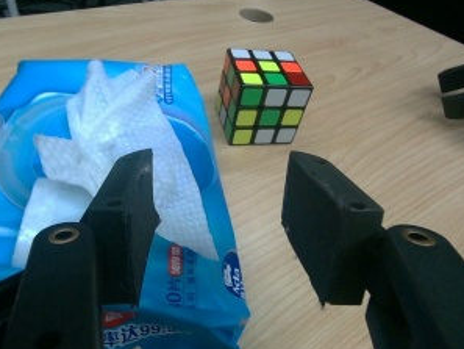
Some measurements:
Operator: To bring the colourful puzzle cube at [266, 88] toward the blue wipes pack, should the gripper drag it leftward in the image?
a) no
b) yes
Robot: b)
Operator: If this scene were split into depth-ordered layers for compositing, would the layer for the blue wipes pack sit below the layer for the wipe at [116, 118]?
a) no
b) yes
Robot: a)
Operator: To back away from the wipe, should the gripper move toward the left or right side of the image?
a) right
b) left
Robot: a)
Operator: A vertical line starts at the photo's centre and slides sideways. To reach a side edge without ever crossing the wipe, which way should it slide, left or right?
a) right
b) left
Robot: a)
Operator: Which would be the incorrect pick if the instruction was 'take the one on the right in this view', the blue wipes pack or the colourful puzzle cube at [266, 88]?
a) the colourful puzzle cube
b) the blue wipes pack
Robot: b)
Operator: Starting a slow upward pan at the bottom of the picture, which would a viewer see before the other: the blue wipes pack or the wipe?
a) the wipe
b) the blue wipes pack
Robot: b)
